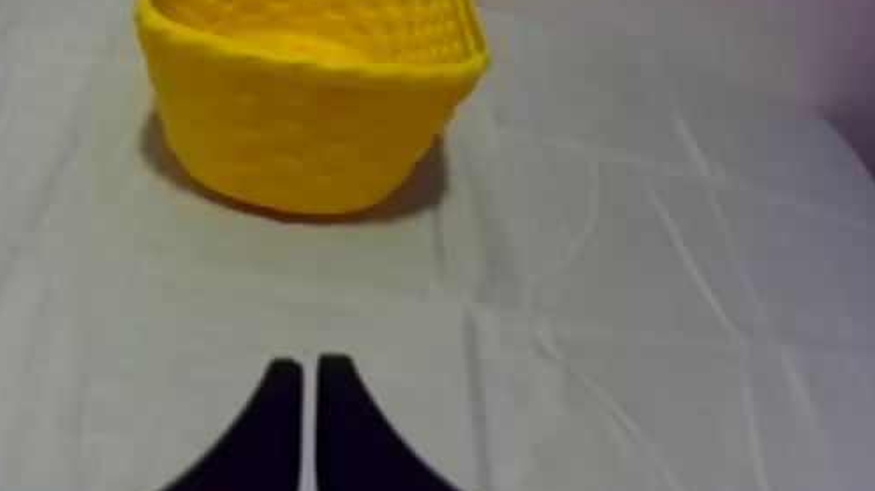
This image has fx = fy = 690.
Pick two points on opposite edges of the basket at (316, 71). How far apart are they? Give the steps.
Real span ≈ 16.5 cm
Opposite edges: (147, 69), (485, 69)
Apparent span = 485 − 147 = 338 px
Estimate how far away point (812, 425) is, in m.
0.345
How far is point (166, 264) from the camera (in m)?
0.338
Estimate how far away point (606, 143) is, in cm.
49.9
